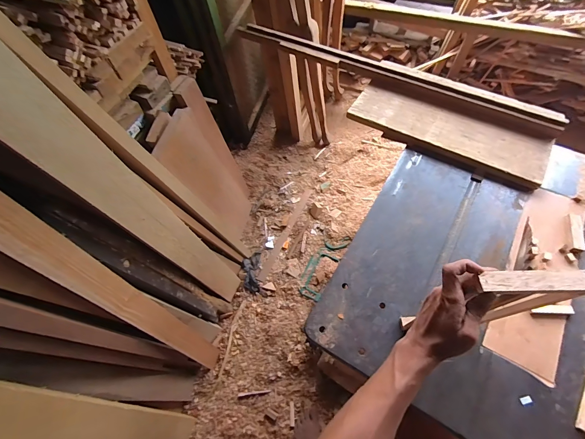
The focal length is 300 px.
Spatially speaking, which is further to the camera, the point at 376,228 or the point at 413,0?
the point at 413,0

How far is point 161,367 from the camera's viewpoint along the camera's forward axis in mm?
1039

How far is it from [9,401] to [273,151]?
5.241 ft

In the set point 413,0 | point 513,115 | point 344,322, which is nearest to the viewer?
point 344,322

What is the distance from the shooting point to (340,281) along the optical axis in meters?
0.681

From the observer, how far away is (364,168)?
5.574ft

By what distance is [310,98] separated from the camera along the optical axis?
1.672m

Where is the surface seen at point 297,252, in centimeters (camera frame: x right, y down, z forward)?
(2.3, 15.8, 143.8)

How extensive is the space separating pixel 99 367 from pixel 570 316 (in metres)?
1.179

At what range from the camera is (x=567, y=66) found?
1668 mm

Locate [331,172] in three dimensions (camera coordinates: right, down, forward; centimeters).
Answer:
(22.1, -26.2, 168.6)

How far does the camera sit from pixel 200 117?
1.119 m

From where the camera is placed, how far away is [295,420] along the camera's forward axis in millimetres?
1137

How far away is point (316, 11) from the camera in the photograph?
1674 millimetres

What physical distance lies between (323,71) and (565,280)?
1.987 metres

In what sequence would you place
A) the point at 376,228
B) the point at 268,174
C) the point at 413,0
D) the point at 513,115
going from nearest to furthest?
the point at 376,228 < the point at 513,115 < the point at 268,174 < the point at 413,0

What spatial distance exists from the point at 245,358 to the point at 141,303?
595mm

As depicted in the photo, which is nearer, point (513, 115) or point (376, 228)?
point (376, 228)

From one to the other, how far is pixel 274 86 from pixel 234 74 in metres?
0.306

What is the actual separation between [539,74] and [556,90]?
0.145 m

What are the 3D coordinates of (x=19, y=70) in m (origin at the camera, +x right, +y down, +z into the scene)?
(-0.398, -0.217, 0.439)

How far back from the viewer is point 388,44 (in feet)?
6.639

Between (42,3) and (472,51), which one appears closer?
(42,3)
